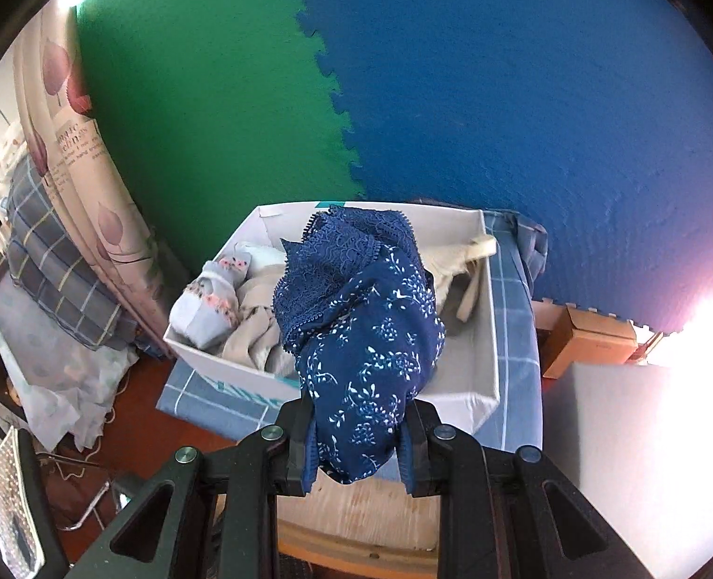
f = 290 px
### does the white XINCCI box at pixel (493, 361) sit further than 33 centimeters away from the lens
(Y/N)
N

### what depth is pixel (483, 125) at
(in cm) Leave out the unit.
33.6

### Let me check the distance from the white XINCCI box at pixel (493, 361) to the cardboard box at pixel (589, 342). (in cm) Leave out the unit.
64.8

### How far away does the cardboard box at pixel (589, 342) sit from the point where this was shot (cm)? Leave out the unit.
55.7

